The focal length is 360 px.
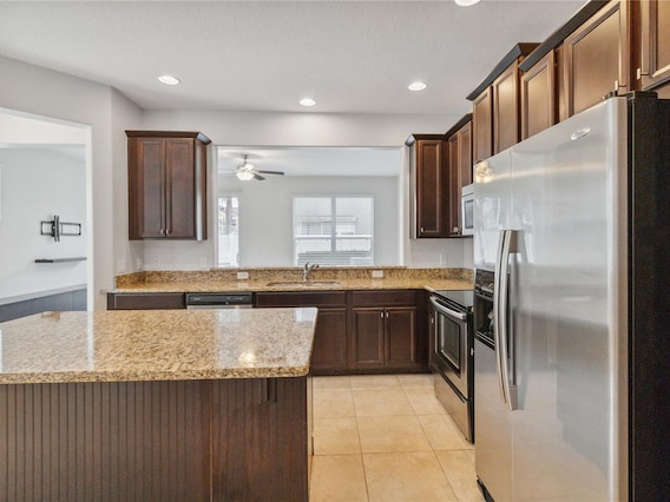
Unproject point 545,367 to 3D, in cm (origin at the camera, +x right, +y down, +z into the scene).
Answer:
(77, 42, 128)

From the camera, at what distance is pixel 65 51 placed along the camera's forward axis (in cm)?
274

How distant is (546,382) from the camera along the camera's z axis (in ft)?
4.18

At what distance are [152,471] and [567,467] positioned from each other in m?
1.50

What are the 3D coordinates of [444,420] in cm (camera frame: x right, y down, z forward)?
(83, 129, 269)

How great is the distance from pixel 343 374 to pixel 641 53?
3230 mm

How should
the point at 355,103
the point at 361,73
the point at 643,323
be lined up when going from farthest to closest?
the point at 355,103 → the point at 361,73 → the point at 643,323

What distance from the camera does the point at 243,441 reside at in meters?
1.37

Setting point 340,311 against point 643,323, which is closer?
point 643,323

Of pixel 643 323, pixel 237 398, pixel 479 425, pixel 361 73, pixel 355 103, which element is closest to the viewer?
pixel 643 323

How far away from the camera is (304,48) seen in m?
2.63

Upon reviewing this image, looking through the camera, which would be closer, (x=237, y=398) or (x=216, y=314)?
(x=237, y=398)

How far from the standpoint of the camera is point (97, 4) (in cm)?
219

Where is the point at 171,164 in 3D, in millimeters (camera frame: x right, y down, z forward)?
(-1656, -881, 3662)

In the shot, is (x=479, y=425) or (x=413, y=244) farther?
(x=413, y=244)

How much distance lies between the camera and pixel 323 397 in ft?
10.2

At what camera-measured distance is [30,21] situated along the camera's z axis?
2.38 m

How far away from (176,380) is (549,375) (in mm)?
1324

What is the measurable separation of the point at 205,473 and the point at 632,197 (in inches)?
67.7

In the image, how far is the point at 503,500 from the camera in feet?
5.29

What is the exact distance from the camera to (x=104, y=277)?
3.39m

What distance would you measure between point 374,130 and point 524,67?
215 cm

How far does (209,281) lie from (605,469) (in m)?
3.71
